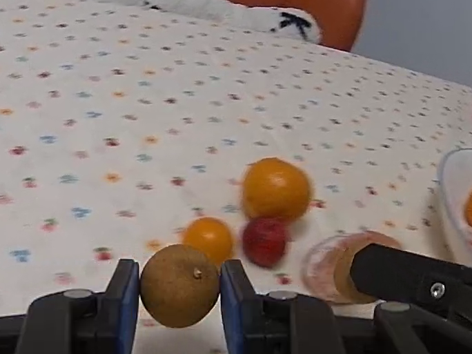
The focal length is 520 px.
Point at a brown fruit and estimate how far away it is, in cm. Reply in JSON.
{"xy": [178, 276], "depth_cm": 14.6}
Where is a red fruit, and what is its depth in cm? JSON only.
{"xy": [266, 236], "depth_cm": 24.0}
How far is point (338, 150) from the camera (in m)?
0.36
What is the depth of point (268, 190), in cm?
25.5
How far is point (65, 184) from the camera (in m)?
0.26
